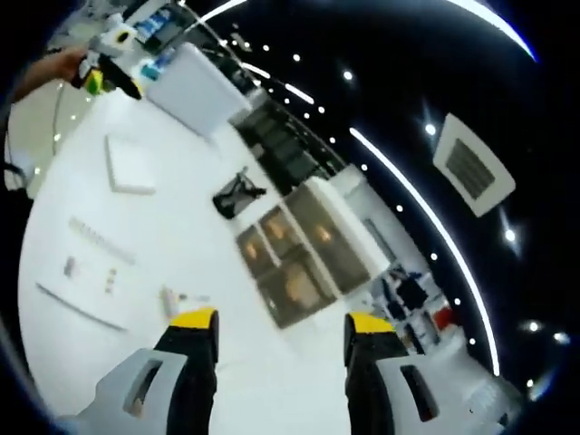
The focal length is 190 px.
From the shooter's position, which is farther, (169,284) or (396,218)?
(396,218)

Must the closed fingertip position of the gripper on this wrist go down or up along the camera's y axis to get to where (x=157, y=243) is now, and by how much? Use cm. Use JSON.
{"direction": "up", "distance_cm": 2.7}

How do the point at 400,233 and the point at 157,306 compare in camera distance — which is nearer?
the point at 157,306

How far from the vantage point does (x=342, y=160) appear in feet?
16.661

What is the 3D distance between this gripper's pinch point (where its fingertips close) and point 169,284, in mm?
184

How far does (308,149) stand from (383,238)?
329.6 cm

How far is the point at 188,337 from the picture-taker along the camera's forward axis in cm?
6.9

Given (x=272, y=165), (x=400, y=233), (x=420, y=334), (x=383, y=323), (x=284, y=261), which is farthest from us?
(x=272, y=165)

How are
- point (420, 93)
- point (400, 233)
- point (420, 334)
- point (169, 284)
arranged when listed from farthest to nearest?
point (400, 233), point (420, 334), point (420, 93), point (169, 284)

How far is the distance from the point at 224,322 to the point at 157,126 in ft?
1.787

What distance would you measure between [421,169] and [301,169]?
11.082ft

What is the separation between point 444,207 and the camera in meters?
2.520

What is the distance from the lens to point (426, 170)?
2.528 m

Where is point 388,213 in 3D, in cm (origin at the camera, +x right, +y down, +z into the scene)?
(295.1, -30.1, 487.6)

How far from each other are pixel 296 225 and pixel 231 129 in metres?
1.596

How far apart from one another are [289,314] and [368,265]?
0.558 feet

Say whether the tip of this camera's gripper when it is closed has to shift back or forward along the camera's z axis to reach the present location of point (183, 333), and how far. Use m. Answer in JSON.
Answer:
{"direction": "back", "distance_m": 0.058}

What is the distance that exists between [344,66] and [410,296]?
3.982 metres

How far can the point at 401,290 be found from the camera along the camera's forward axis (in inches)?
100.40

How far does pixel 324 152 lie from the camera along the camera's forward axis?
5.140 metres

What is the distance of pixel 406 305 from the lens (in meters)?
2.273

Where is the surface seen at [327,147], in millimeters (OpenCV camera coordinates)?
(1256, -2222, 5149)

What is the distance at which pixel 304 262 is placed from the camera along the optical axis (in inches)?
13.67

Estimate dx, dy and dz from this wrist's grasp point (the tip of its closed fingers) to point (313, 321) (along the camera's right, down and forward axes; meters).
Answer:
(0.072, 0.226, 0.373)

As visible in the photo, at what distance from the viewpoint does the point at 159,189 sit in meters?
0.301

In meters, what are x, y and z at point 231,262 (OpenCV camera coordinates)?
(-0.106, 0.078, 0.374)

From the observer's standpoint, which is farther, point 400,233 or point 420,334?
point 400,233
